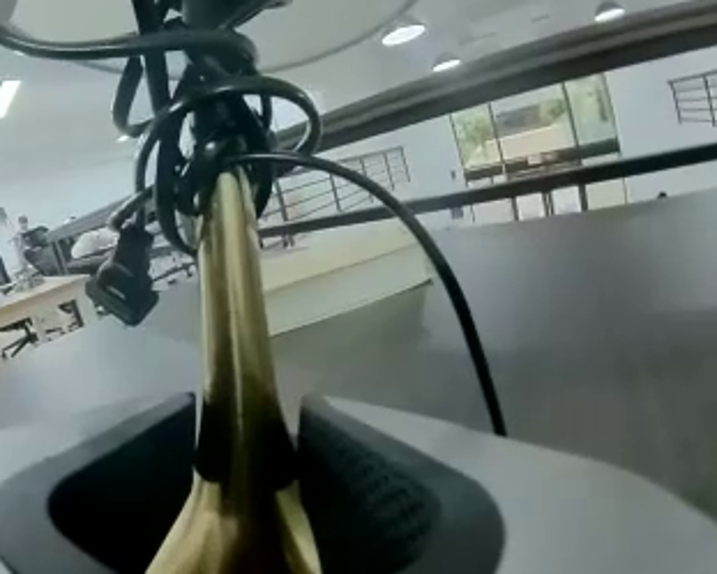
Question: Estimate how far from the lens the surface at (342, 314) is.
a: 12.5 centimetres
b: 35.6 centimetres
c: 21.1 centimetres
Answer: b

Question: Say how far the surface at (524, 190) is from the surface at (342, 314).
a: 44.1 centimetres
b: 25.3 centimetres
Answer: a

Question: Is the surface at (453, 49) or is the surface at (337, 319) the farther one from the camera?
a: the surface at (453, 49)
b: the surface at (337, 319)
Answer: a

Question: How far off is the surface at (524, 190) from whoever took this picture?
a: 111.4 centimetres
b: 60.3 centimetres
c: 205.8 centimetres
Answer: b

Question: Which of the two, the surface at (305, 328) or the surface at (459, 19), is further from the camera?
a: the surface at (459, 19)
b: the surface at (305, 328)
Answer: a

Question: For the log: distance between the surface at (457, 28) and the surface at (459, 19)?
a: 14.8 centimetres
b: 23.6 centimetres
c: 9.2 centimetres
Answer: a

